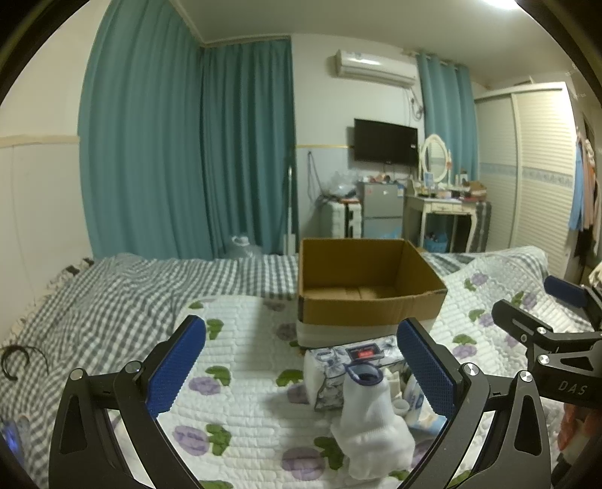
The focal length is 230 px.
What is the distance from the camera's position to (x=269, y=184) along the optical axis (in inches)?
86.61

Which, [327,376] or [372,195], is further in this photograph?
[372,195]

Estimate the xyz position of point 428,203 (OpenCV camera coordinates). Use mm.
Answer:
(1186, -456, 1861)

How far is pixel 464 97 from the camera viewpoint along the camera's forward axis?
1783 millimetres

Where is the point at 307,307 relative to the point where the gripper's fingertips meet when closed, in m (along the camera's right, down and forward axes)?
(0.011, 0.032, 0.151)

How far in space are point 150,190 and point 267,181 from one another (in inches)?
48.81

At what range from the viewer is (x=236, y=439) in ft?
0.647

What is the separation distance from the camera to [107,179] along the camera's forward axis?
745 millimetres

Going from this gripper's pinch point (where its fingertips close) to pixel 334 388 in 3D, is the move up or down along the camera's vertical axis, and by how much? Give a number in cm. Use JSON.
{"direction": "down", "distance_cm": 10.9}

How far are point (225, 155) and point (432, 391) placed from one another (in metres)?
2.339

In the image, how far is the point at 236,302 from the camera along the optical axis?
421mm

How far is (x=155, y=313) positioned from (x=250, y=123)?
212.3 centimetres

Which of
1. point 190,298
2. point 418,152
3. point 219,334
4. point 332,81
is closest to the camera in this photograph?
point 219,334

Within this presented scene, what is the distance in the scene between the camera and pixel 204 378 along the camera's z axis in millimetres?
286

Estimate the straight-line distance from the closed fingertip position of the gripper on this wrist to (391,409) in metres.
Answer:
0.150

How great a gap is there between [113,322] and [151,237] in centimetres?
105.6

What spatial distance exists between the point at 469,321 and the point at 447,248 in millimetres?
2449

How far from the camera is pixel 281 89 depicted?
6.172ft

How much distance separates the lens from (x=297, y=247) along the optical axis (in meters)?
2.330

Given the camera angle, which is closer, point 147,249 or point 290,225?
point 147,249

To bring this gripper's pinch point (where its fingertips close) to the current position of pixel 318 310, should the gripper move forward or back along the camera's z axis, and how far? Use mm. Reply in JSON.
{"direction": "forward", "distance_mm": 152}

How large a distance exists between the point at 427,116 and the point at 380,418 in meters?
2.772

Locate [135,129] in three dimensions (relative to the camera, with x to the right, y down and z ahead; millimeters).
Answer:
(-882, -670, 888)

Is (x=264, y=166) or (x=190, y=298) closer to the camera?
(x=190, y=298)

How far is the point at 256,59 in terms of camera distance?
1718mm

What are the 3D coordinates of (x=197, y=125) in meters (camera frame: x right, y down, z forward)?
(-0.946, -1.195, 1.792)

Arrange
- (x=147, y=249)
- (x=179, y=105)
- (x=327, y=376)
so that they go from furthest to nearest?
(x=179, y=105) → (x=147, y=249) → (x=327, y=376)
